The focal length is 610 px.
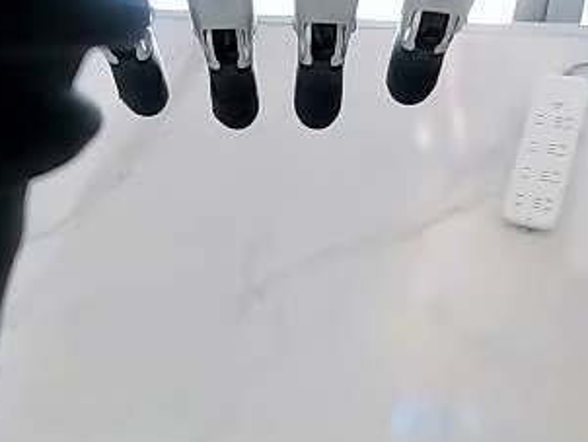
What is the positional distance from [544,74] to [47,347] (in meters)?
0.862

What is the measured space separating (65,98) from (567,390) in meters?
0.833

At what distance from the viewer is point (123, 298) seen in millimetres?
972

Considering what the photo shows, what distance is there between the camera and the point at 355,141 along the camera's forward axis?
931 mm

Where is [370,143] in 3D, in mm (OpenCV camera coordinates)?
(115, -118, 924)

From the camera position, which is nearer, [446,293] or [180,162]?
[446,293]

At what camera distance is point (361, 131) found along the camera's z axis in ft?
3.058

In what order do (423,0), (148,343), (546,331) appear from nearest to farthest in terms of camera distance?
(423,0), (546,331), (148,343)

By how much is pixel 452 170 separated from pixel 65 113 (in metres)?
0.858

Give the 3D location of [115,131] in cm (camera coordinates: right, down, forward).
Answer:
(-30.9, -15.6, 104.3)

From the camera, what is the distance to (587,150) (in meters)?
0.835

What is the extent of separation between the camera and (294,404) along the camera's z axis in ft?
2.851

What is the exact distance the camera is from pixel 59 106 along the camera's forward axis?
0.061 m

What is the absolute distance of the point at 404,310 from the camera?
2.813 feet

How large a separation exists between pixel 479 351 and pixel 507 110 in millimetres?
338

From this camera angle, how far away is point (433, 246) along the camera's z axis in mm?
865

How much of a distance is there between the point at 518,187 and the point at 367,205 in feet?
0.679

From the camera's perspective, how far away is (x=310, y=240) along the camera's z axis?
915mm

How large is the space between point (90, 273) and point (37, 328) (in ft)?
0.406

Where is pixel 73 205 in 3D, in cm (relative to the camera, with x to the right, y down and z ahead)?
(-37.8, -2.7, 102.9)

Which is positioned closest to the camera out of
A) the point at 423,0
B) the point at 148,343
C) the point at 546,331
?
the point at 423,0

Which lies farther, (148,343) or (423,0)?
(148,343)

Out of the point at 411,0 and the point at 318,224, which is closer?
the point at 411,0
